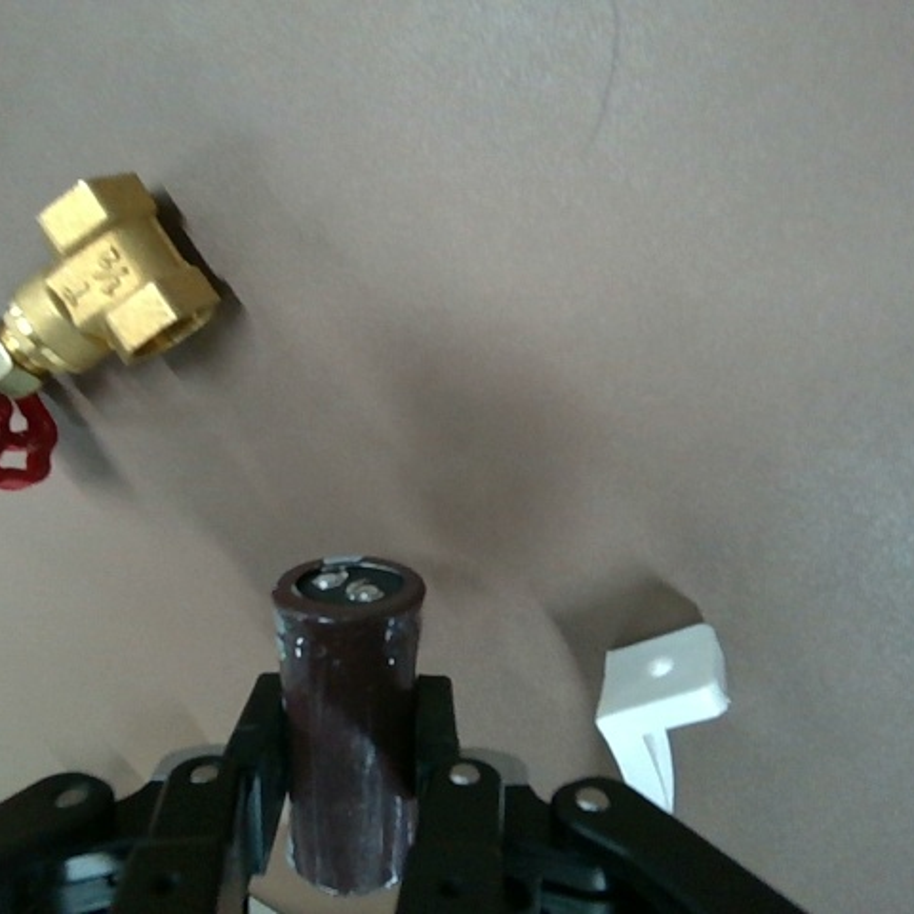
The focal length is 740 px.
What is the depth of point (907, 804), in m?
0.167
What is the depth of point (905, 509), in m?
0.147
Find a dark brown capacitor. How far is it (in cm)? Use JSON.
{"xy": [347, 614], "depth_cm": 12.9}
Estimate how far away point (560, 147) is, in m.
0.144
